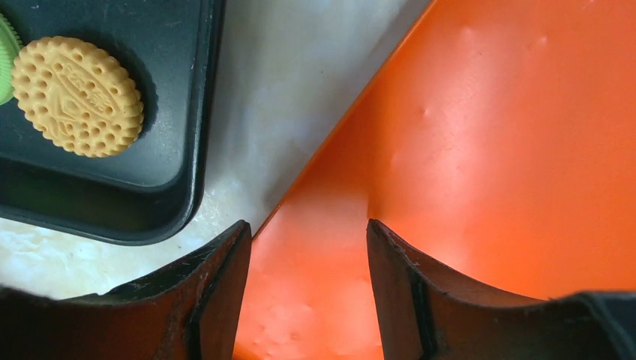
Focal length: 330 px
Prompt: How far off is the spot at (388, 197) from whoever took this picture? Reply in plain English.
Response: The distance from the camera to the spot at (388, 197) is 154 mm.

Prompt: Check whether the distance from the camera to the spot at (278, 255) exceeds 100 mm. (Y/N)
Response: Y.

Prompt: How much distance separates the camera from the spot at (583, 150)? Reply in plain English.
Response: The spot at (583, 150) appears at a camera distance of 139 mm.

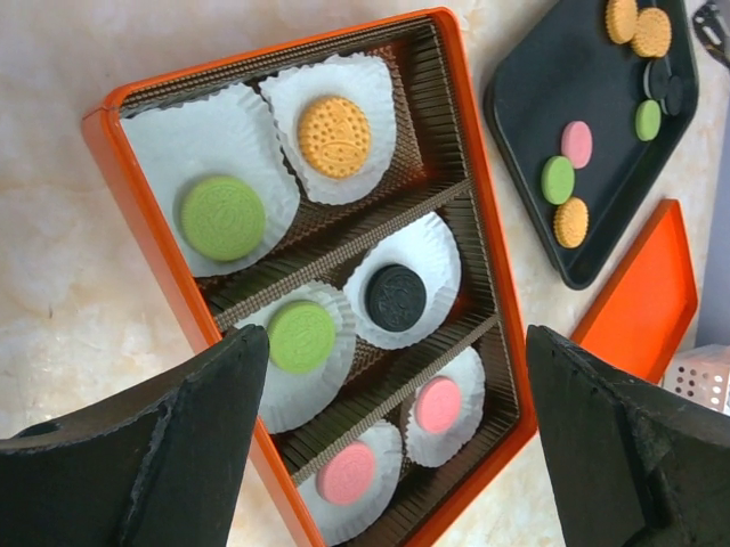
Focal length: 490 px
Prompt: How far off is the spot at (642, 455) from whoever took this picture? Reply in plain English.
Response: The distance from the camera to the spot at (642, 455) is 76 mm.

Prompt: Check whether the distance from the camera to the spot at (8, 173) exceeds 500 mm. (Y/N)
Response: N.

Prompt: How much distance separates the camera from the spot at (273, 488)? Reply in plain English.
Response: The spot at (273, 488) appears at a camera distance of 281 mm.

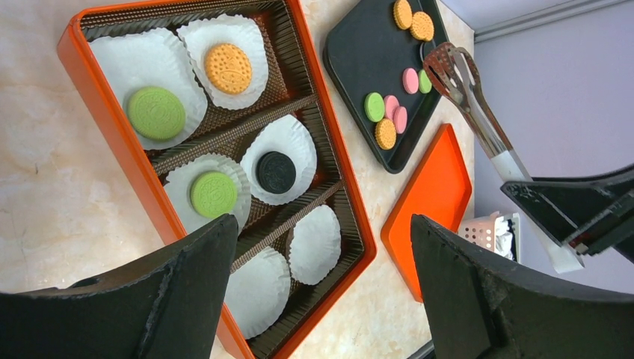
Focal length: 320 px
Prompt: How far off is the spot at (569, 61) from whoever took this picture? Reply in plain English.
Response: The distance from the camera to the spot at (569, 61) is 741 mm.

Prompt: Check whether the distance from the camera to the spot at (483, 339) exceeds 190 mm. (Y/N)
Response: N.

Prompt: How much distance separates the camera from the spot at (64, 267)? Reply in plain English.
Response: The spot at (64, 267) appears at a camera distance of 233 mm.

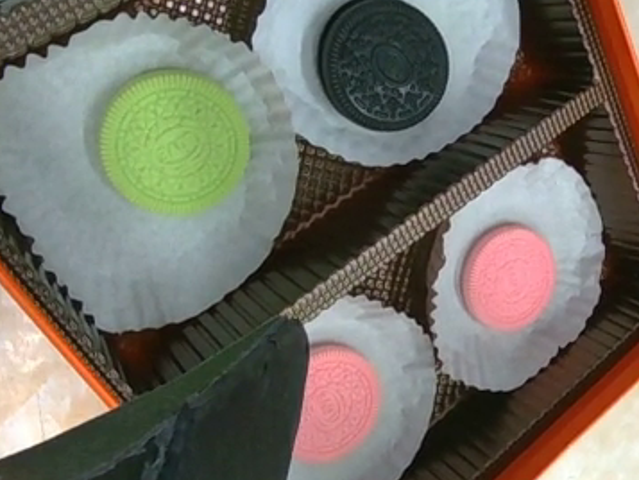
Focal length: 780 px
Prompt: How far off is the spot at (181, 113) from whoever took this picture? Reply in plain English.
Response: The distance from the camera to the spot at (181, 113) is 249 mm.

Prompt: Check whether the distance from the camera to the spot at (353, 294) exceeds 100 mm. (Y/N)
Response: Y.

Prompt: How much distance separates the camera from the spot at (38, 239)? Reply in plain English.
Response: The spot at (38, 239) appears at a camera distance of 235 mm.

